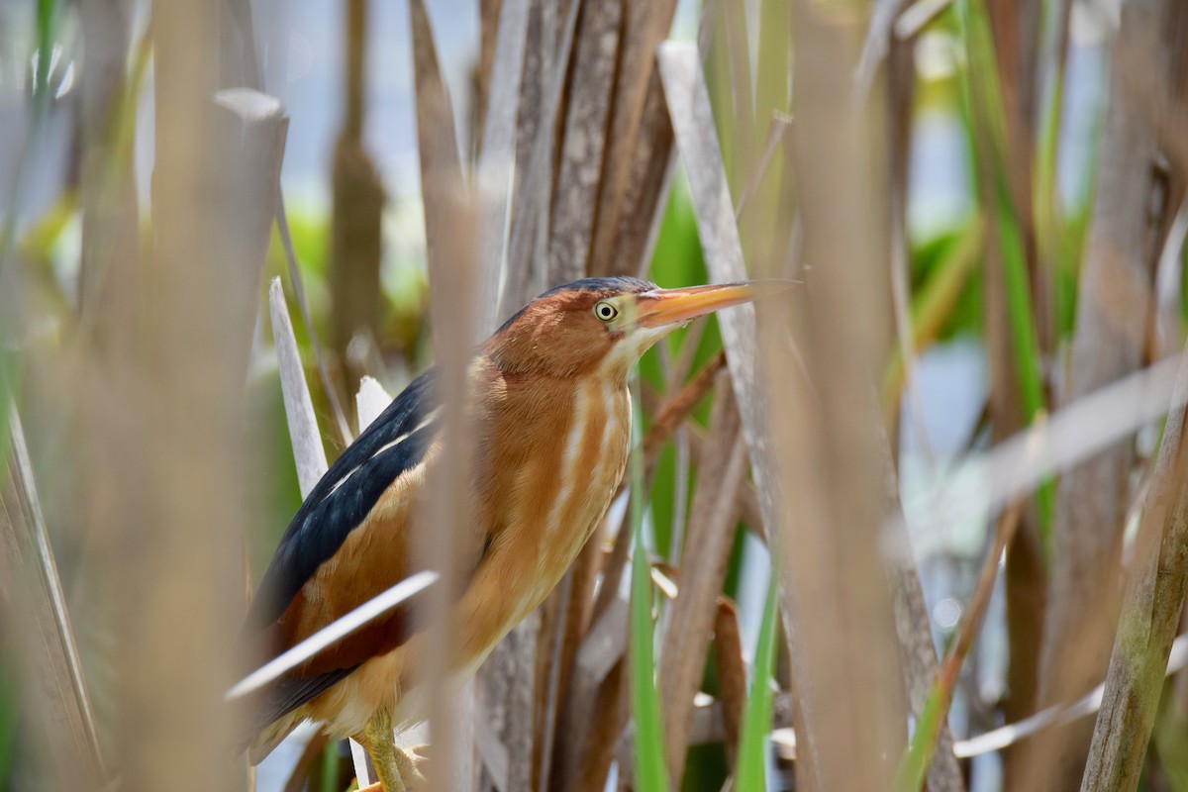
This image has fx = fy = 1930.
grip width for the dry reed stalk at (702, 575)	1.3 cm
the dry reed stalk at (702, 575) z-depth	56.8 cm
